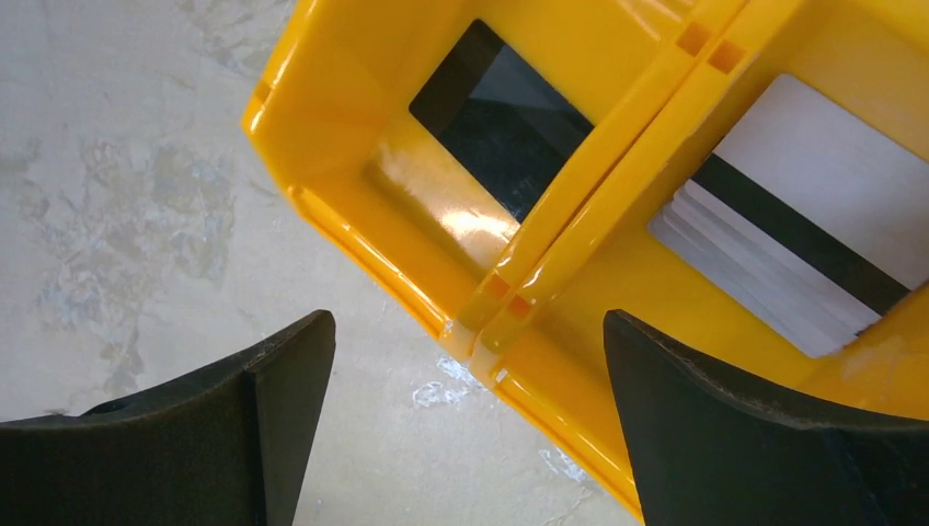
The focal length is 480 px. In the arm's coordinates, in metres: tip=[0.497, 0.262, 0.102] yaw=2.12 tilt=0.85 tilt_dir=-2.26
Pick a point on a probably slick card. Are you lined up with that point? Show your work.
Probably slick card: at (794, 219)
Where the gripper would land if it went straight down: (478, 314)
Gap right in the picture ≈ 0.104 m
Gap up in the picture ≈ 0.032 m
Picture right, in the arm's axes = (cos(yaw), sin(yaw)) = (cos(2.12), sin(2.12)) = (-0.522, 0.853)
Picture up, in the arm's axes = (-sin(yaw), cos(yaw)) = (-0.853, -0.522)
Move = gap right * picture right + gap up * picture up = 0.104 * (-0.522, 0.853) + 0.032 * (-0.853, -0.522) = (-0.082, 0.072) m
Target = tip + move = (0.497, 0.262) + (-0.082, 0.072) = (0.415, 0.334) m
Distance to move = sqrt((-0.082)^2 + 0.072^2) = 0.109 m
Lined up (within 0.02 m)? 0.109 >= 0.02, so no
